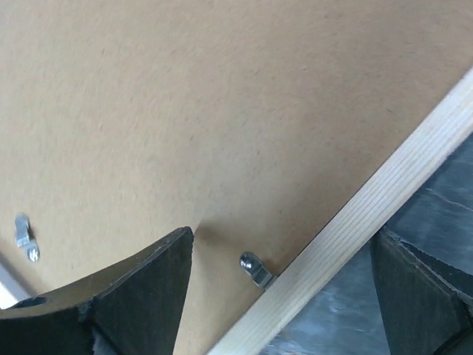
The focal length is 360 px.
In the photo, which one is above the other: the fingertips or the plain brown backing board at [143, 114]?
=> the plain brown backing board at [143, 114]
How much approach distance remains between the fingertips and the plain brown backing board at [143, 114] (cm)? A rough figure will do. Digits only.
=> 5
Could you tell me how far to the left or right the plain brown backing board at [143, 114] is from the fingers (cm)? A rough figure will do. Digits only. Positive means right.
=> -6
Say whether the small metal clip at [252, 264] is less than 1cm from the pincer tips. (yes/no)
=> no
